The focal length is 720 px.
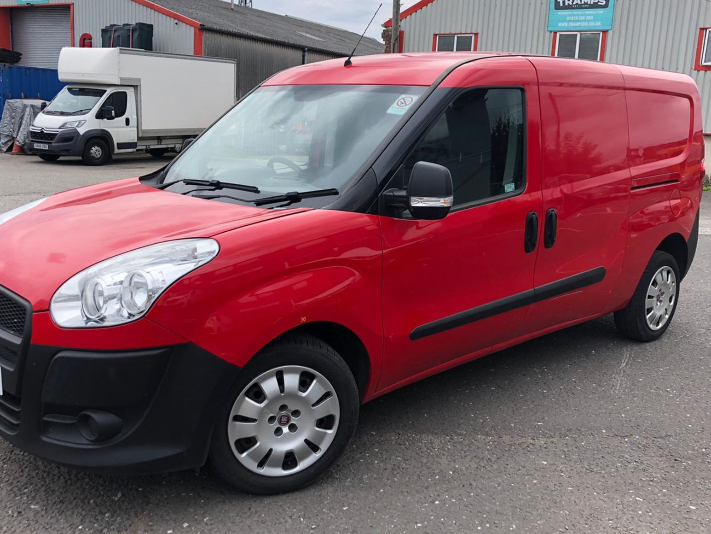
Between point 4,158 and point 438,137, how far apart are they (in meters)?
19.3

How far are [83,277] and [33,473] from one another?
1.04 m

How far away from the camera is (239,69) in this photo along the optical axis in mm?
28781

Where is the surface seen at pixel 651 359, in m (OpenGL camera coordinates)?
(2.00, -0.62, -4.90)

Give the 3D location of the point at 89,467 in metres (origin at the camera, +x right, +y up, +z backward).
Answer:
(-0.96, -0.72, -2.63)

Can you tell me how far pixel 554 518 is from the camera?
2.96 meters

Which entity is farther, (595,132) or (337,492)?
(595,132)

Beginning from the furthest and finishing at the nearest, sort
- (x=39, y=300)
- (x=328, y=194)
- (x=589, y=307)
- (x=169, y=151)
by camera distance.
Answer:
(x=169, y=151)
(x=589, y=307)
(x=328, y=194)
(x=39, y=300)

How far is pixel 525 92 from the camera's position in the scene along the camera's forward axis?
383 cm

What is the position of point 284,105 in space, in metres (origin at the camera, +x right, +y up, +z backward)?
(-0.39, 0.88, -3.93)

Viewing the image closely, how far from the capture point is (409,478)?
3228mm

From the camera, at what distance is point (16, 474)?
3111 mm

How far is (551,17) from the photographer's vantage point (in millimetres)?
20230

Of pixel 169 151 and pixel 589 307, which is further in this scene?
pixel 169 151

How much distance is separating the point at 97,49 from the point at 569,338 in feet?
54.3

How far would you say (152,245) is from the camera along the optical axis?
275cm

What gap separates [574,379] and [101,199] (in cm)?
294

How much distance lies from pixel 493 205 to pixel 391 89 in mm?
767

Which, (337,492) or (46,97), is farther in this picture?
(46,97)

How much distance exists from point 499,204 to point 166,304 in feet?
6.00

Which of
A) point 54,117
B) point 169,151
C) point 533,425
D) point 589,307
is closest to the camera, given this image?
point 533,425

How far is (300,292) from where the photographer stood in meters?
2.87

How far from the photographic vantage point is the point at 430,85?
11.4ft
